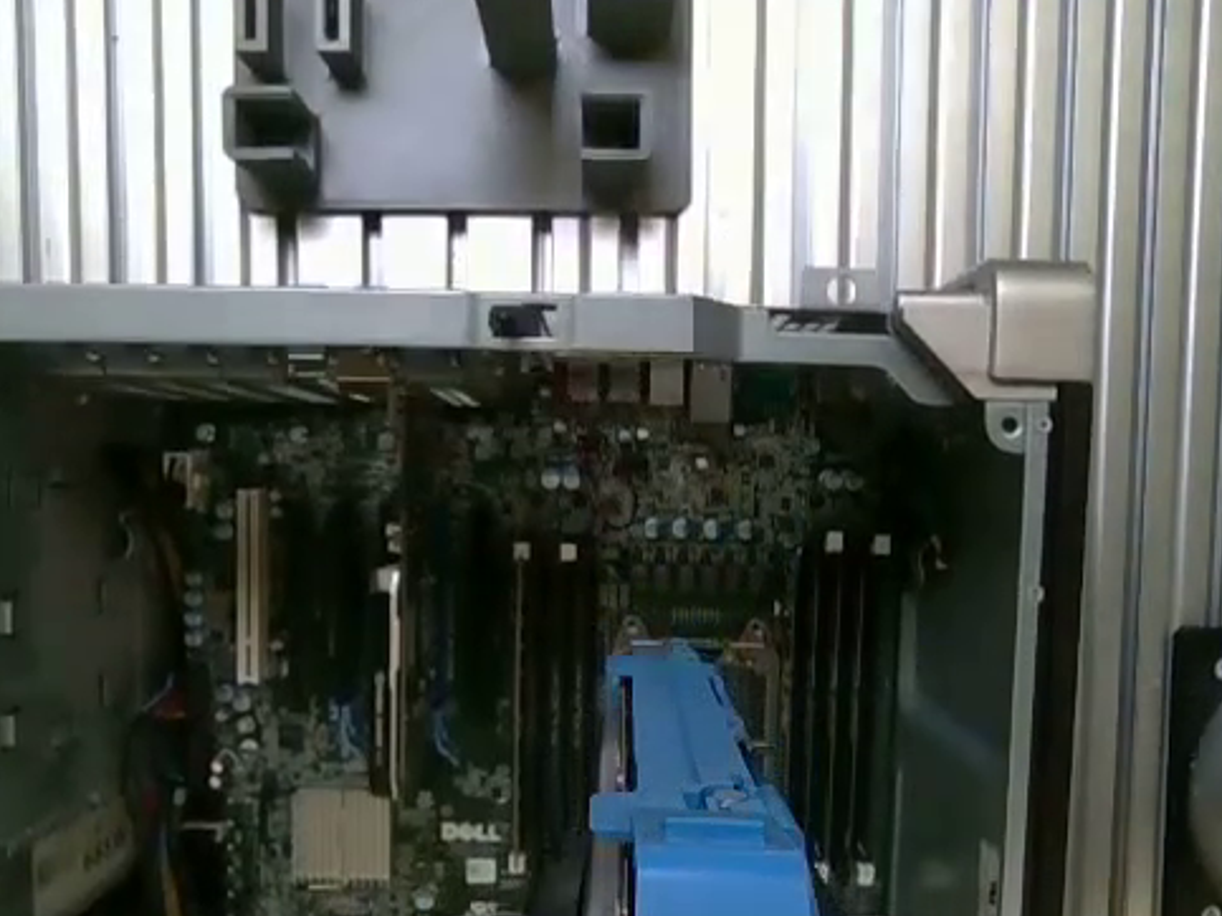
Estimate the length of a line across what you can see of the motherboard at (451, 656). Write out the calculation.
Real size ≈ 30.2 cm
Opposite edges: (207, 684), (868, 611)
Size in the image = √((868 − 207)² + (684 − 611)²) = 665 px
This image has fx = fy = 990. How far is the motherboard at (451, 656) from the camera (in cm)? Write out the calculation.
Distance from the camera = focal length × real size ÷ size in the image = 990 × 30.2 ÷ 665 = 45.0 cm
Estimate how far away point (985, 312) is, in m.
0.29
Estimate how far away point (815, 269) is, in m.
0.45
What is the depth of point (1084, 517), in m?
0.30
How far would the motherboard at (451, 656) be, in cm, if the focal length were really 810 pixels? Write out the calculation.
Distance from the camera = focal length × real size ÷ size in the image = 810 × 30.2 ÷ 665 = 36.8 cm
